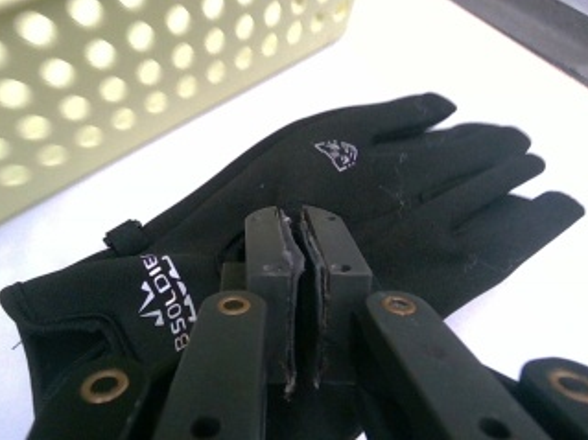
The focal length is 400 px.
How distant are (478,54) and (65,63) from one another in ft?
0.679

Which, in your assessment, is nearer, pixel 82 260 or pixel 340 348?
pixel 340 348

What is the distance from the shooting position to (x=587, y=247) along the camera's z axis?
0.569ft

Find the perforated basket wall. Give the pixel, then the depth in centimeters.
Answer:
[50, 100], 13.0 centimeters

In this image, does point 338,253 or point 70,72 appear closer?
point 338,253

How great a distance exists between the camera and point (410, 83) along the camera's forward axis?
0.695ft

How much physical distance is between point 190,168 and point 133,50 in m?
0.053

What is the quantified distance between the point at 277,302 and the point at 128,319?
0.163ft

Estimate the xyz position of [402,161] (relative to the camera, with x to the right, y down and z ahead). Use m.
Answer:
(0.046, -0.025, 0.177)

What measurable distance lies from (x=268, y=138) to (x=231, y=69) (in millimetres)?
36

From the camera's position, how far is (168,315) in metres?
0.108

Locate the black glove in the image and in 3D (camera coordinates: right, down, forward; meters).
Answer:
(380, 183), at (0.036, -0.015, 0.172)

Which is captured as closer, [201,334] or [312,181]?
[201,334]

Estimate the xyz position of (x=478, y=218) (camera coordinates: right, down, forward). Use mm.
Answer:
(76, -1, 175)

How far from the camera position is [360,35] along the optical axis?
0.742 feet

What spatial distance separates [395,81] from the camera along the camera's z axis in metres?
0.211

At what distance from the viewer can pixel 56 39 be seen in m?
0.115

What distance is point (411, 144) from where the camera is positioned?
18.5 centimetres

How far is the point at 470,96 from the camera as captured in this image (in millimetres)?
211
